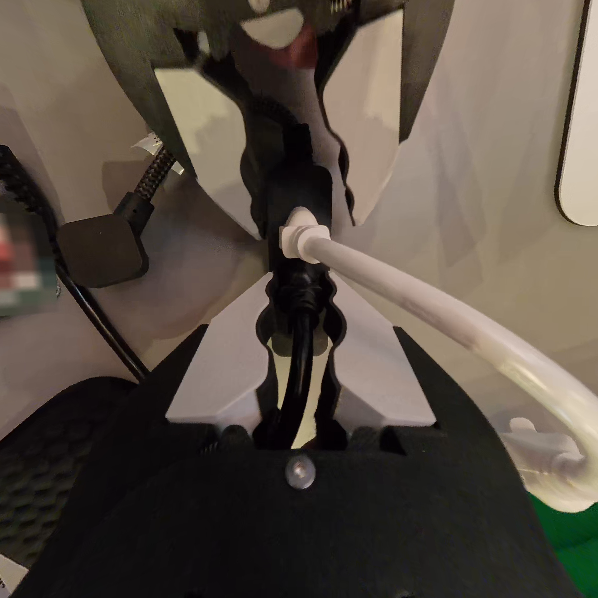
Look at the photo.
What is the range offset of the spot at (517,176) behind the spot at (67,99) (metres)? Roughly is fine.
0.03 metres.
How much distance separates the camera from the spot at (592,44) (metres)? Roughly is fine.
0.15 metres.
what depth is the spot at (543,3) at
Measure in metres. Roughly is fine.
0.15 metres.
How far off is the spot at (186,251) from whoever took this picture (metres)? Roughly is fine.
0.17 metres.
